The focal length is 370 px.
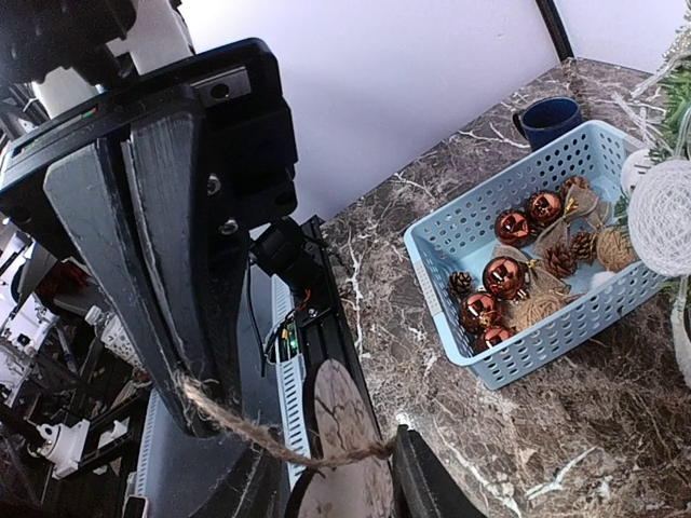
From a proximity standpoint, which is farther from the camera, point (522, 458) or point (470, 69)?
point (470, 69)

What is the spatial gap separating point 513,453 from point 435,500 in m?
0.28

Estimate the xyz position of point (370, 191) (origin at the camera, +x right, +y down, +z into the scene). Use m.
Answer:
(0.071, -0.138, 0.739)

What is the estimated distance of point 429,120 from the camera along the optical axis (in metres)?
0.73

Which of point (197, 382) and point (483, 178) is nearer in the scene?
point (197, 382)

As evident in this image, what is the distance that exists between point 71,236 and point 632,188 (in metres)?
0.32

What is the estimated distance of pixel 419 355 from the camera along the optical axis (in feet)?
1.34

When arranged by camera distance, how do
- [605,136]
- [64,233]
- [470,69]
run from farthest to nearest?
1. [470,69]
2. [605,136]
3. [64,233]

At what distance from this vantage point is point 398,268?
534 millimetres

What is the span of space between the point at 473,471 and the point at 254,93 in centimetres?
33.5

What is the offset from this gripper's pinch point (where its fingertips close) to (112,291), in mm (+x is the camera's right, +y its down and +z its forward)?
(-52, -44, -18)

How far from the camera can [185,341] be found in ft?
0.25

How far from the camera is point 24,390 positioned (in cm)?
216.6

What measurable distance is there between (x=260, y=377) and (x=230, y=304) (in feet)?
1.55

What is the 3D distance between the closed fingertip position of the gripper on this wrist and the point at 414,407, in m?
0.30

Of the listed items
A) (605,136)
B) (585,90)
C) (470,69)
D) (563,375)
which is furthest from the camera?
(470,69)

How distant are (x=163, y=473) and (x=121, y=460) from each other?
19.0cm

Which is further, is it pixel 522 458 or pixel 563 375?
pixel 563 375

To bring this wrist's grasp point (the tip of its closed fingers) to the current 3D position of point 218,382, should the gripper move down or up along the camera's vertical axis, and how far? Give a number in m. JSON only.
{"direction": "up", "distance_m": 0.024}

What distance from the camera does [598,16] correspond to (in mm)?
500

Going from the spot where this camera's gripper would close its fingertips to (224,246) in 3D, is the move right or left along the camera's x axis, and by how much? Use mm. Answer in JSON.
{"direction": "left", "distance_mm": 39}

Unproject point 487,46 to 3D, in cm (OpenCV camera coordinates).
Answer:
(32.7, -45.7, 66.0)

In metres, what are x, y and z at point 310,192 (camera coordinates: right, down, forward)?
(-0.053, -0.140, 0.765)

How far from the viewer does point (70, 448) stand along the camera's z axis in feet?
2.21

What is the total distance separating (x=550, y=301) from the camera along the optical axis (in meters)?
0.29

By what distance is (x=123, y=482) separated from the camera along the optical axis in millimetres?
557

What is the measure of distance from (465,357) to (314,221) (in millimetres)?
543
